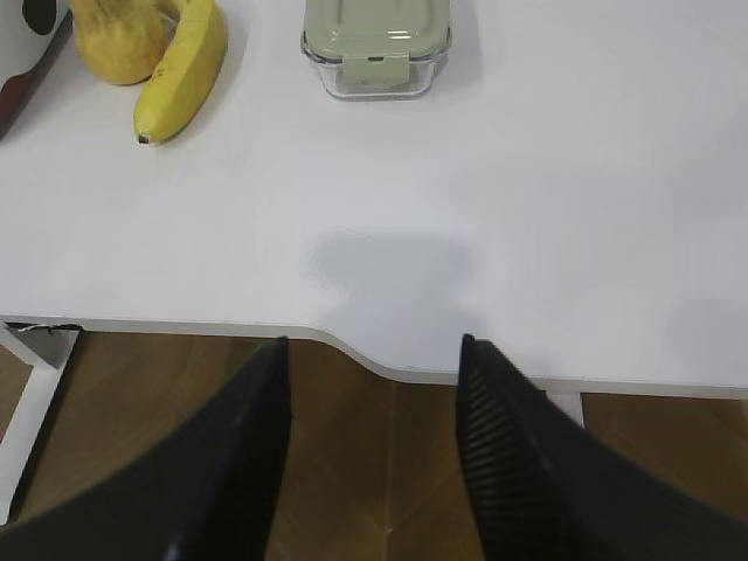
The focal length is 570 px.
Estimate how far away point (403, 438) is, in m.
1.117
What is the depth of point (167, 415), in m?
1.162
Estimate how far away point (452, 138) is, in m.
0.419
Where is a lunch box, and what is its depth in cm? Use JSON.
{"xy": [376, 44], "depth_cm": 39.1}
